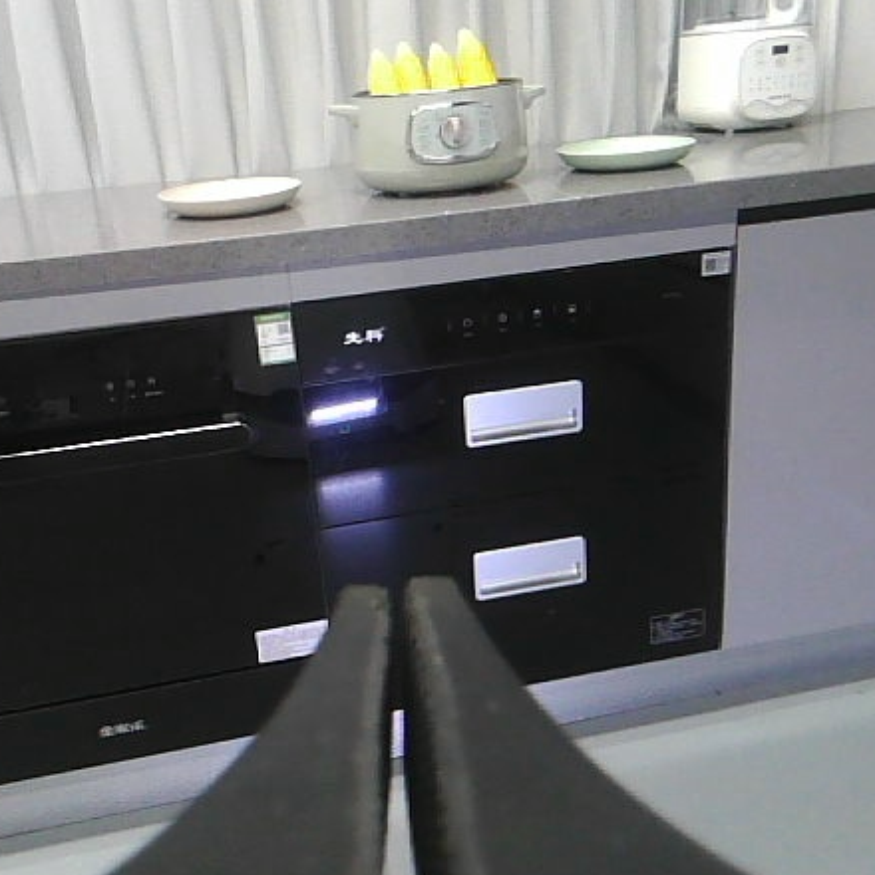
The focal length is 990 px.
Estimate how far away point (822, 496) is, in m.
1.456
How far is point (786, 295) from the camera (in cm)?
132.8
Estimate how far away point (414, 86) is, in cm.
141.4
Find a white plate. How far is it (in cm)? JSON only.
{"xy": [201, 203], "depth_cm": 127.6}
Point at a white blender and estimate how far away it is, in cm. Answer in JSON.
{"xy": [744, 46], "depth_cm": 163.1}
